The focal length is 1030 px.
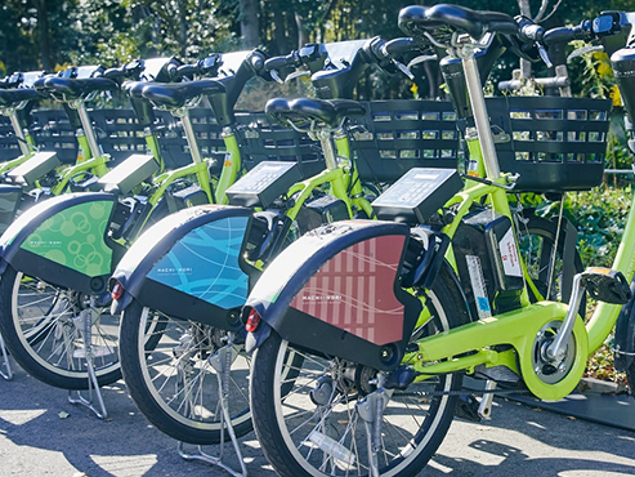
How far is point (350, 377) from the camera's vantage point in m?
3.15

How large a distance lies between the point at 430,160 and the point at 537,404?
3.86 feet

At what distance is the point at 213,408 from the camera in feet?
14.6

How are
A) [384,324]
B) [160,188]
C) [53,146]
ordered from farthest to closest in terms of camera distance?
[53,146]
[160,188]
[384,324]

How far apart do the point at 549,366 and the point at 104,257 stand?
206cm

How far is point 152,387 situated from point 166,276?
43 cm

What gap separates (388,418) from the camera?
3.62 metres

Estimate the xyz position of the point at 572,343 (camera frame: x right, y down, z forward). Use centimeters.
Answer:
(91, 38, 365)

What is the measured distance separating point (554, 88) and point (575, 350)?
3.95 ft

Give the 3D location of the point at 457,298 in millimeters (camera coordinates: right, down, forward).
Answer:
(475, 202, 3470)

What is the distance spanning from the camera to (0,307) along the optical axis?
459 centimetres

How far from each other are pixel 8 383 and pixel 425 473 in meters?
2.45

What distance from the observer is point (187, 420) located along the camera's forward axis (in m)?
3.91

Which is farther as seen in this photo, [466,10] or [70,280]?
[70,280]

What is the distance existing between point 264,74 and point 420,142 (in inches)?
39.8

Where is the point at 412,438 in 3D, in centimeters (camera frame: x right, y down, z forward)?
(32, 68, 350)

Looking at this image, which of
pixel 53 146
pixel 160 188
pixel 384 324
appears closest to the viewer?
pixel 384 324

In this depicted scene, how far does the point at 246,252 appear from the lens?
3.85 meters

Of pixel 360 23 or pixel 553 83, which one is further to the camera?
pixel 360 23

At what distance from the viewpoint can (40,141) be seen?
7.49m

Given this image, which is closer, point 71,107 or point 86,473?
point 86,473

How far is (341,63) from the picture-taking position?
4507 millimetres

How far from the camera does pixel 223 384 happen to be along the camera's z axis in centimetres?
376
